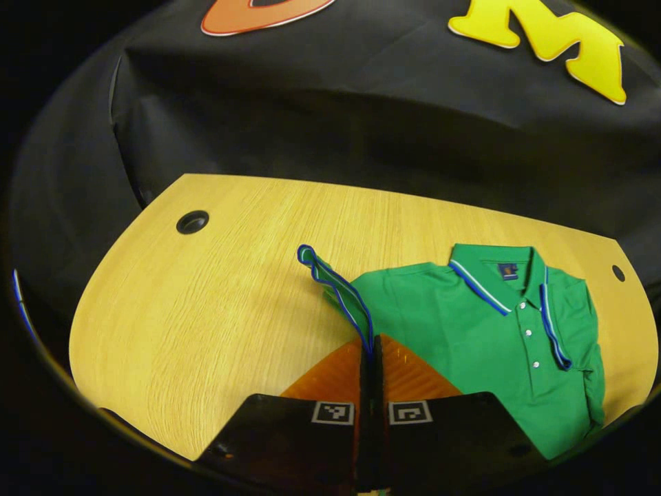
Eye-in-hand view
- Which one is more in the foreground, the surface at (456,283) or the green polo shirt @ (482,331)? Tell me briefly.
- Pretty sure it's the green polo shirt @ (482,331).
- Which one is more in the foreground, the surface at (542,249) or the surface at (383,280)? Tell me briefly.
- Pretty sure it's the surface at (383,280).
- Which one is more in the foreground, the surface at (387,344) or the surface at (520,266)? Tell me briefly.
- Pretty sure it's the surface at (387,344).
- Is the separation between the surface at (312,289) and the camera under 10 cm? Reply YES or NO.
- NO.
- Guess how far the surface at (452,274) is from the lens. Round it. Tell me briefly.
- I'd say 21 cm.
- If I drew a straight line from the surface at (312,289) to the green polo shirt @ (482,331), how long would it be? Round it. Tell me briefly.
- The distance is about 18 cm.
